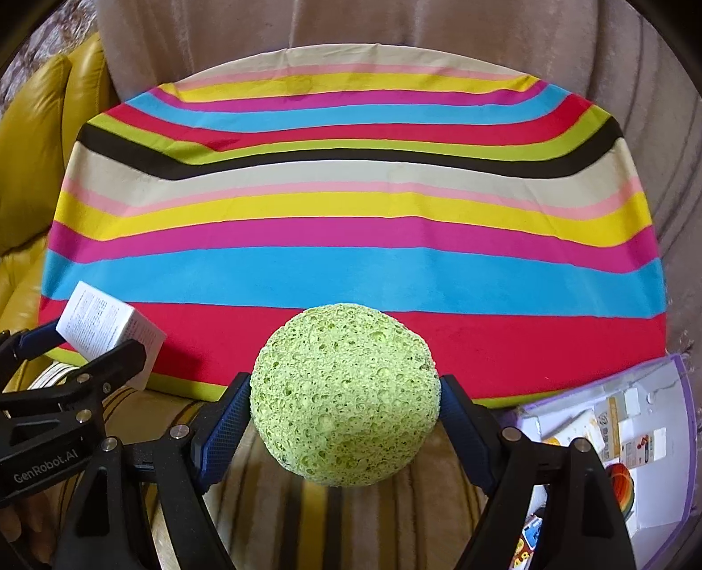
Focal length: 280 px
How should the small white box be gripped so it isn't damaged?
Gently, without crushing its sides.
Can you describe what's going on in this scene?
Black gripper jaws hold a round, porous, pale green object in front of a cloth with colourful stripes. Another gripper at the left holds a small white box, and an open container of assorted items sits at the lower right. A yellow seat and a draped curtain are visible in the background.
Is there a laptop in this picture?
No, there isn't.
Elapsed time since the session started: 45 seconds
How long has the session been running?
45 seconds
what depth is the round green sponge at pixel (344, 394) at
0.095 metres
